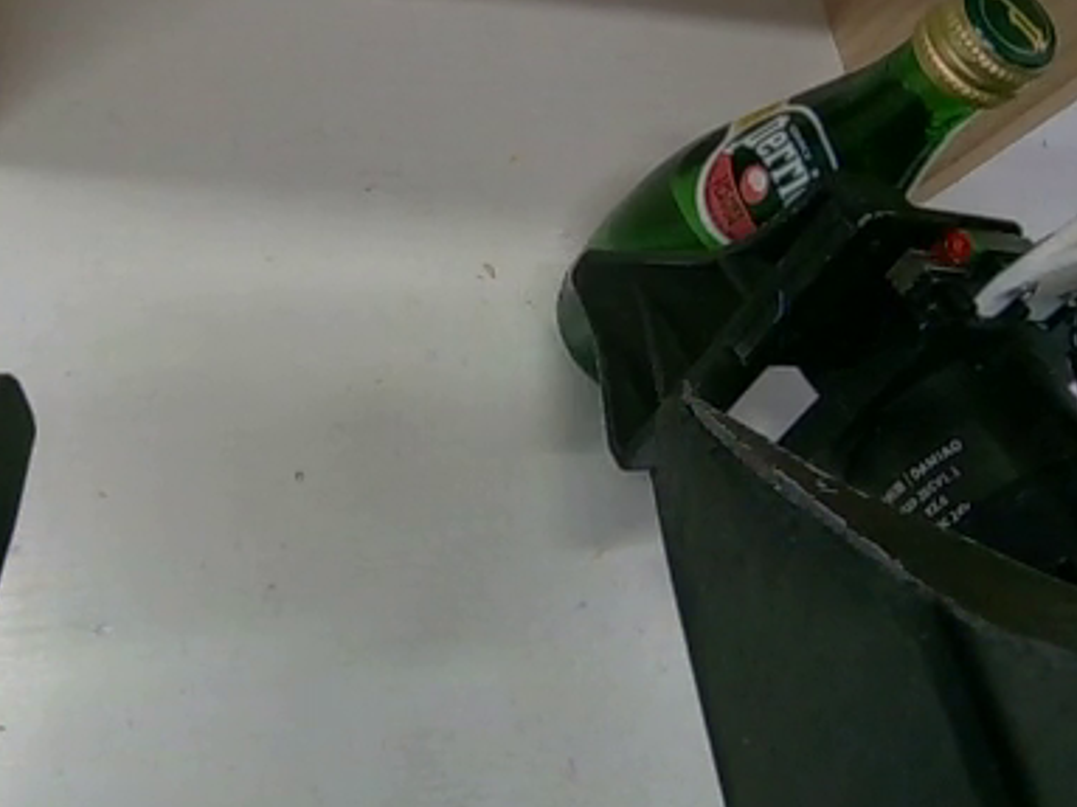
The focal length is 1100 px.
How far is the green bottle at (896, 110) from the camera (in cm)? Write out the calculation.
Actual size ~ 11.7 cm
Endpoints: (647, 252), (1051, 23)
Apparent size = sqrt((1051 - 647)**2 + (252 - 23)**2) = 464 px
Distance from the camera = focal length * actual size / apparent size = 1100 * 11.7 / 464 = 27.7 cm
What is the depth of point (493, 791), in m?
0.326
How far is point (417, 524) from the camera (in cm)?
35.3
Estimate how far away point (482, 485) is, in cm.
36.5
